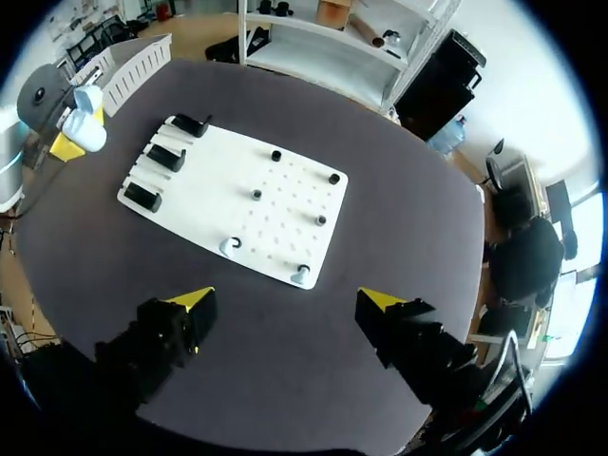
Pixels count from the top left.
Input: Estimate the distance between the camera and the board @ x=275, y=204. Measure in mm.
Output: 239 mm
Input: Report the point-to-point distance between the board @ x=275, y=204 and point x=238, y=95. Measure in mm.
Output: 217 mm
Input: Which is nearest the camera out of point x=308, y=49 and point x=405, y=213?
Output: Point x=405, y=213
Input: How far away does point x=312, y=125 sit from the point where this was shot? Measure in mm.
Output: 290 mm
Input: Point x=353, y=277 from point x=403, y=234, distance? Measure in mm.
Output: 105 mm
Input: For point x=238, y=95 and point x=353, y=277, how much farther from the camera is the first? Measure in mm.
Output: 51 mm
